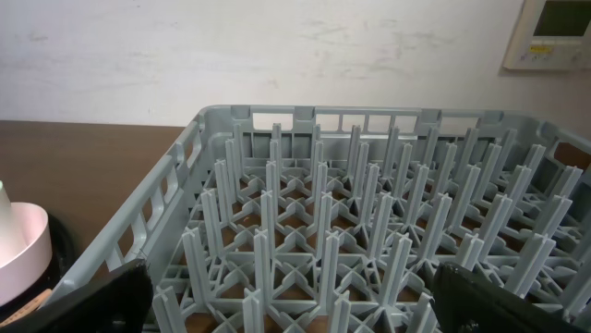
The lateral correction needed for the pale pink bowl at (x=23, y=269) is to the left.
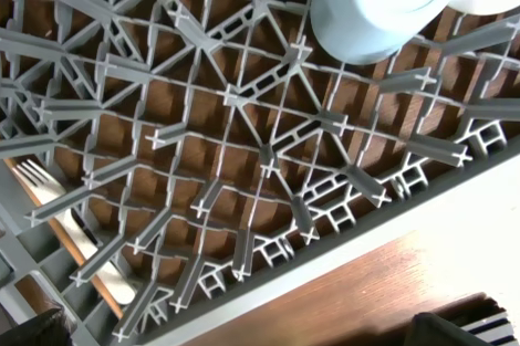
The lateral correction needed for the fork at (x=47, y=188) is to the left.
